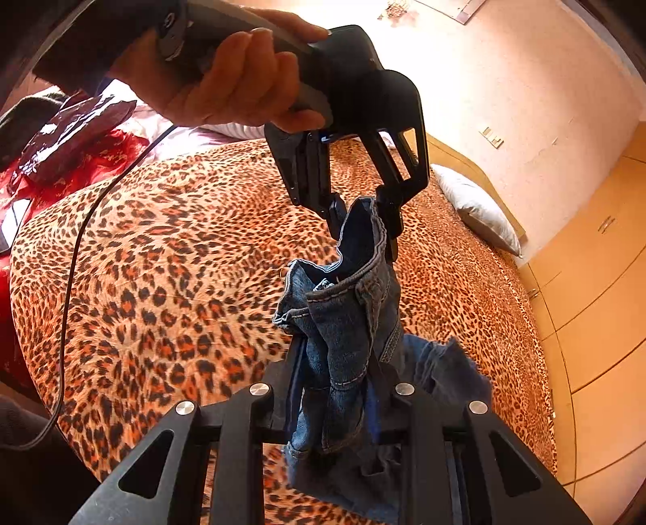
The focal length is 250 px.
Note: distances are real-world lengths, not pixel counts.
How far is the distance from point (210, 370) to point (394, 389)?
0.159 meters

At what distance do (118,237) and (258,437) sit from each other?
0.254m

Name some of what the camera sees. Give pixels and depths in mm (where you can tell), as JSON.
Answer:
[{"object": "leopard-print bed", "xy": [182, 242], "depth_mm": 231}, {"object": "dark shiny packet", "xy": [73, 133]}, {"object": "black cable", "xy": [74, 258]}, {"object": "white pillow", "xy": [477, 210], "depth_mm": 889}, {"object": "jeans", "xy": [347, 323]}]

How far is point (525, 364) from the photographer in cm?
52.6

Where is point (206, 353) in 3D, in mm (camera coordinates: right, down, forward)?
(-103, 65, 183)

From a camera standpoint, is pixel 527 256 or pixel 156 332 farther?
pixel 527 256

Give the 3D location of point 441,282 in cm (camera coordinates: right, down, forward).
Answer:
(23.9, 1.2, 49.3)

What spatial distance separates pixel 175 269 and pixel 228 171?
207 millimetres

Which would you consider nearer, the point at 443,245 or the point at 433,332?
the point at 433,332

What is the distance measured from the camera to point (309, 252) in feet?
1.036

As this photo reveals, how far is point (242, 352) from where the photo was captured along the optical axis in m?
0.201

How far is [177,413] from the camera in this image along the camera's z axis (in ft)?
0.198

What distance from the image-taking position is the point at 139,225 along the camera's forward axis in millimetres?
211

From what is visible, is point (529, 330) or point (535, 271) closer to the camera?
point (529, 330)

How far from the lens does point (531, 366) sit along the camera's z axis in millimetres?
550

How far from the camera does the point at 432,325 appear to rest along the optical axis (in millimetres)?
385

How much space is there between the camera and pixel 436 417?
0.207ft

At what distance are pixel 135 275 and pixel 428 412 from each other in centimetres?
24.7
